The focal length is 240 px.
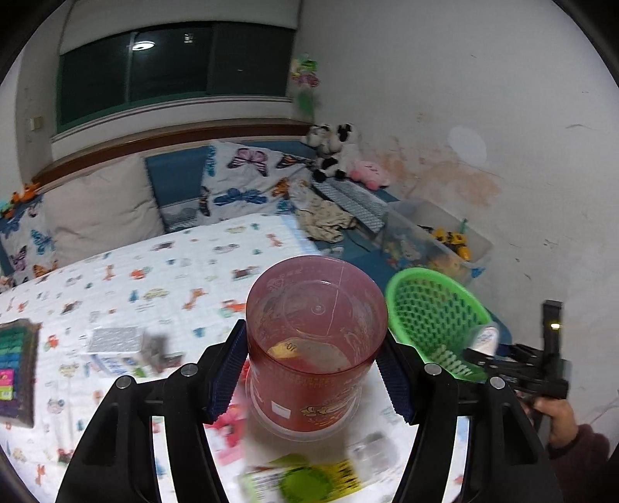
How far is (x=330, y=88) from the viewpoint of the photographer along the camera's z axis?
1.309 meters

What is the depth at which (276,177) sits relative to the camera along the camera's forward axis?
3.816 feet

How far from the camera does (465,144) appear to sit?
0.767 m

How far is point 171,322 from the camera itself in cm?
31.5

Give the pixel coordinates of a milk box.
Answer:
(116, 344)

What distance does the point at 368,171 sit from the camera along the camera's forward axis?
116.4 cm

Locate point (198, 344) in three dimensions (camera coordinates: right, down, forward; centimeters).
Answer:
(-15.6, 11.5, 29.6)

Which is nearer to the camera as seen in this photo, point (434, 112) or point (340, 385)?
point (340, 385)

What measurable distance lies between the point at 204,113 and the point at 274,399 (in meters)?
1.952

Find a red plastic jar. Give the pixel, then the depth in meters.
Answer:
[315, 340], 0.079 meters

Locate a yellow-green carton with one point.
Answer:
(305, 478)

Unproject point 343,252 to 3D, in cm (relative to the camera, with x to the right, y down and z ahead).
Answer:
(15.0, -4.6, 103.3)

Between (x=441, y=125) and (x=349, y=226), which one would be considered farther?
(x=349, y=226)

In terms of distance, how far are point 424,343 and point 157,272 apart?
64.2cm

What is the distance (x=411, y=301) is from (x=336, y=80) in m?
1.506

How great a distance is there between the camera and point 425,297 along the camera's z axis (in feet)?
1.654

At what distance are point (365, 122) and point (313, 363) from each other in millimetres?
1453

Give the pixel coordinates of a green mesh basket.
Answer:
[433,309]

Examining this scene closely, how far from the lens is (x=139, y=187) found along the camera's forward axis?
846 millimetres

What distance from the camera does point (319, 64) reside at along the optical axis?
4.292ft

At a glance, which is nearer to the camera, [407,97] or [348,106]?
[407,97]
